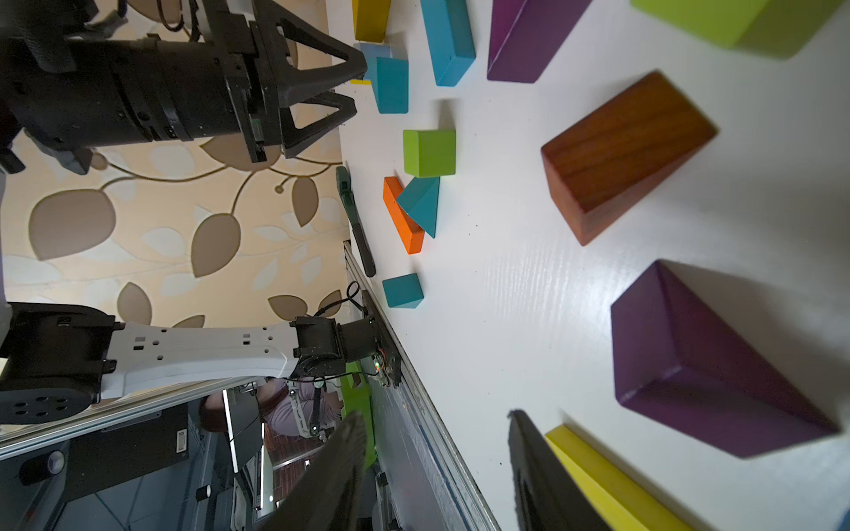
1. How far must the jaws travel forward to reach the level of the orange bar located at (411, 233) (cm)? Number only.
20
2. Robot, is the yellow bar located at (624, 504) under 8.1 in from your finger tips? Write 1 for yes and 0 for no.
1
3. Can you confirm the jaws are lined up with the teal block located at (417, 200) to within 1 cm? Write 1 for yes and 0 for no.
0
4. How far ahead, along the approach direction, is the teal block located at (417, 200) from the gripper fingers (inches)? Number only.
7
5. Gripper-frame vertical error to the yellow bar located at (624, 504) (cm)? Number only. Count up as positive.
-5
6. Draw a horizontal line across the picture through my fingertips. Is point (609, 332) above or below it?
above
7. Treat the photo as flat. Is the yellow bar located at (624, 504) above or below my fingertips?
below
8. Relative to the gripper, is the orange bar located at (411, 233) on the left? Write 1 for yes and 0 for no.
1
